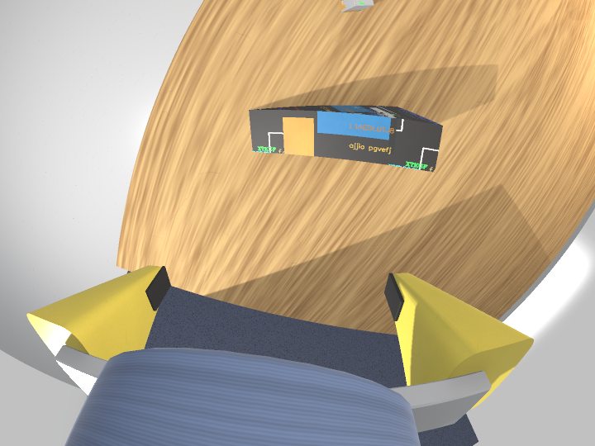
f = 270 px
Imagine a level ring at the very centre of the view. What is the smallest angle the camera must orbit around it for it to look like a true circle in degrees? approximately 35 degrees
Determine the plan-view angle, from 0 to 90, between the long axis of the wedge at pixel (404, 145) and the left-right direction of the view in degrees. approximately 2 degrees
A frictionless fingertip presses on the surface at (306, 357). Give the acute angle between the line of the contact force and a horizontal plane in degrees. approximately 0 degrees
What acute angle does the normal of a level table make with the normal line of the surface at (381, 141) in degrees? approximately 27 degrees
